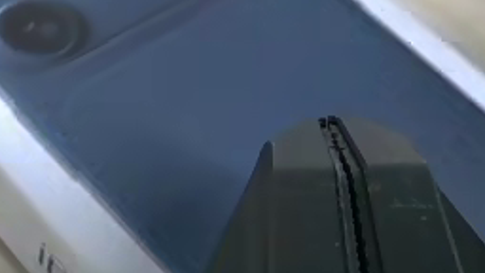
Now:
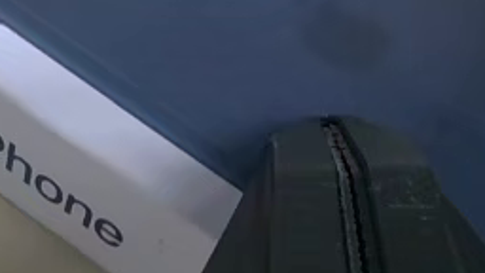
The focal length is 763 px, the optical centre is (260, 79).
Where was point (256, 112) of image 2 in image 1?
hidden
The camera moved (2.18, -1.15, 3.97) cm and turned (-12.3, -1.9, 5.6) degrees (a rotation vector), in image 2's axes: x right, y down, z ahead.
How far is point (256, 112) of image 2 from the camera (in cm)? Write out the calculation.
Same point in image 1: hidden, so can't triangulate
Depth by eye ~ 11.1 cm
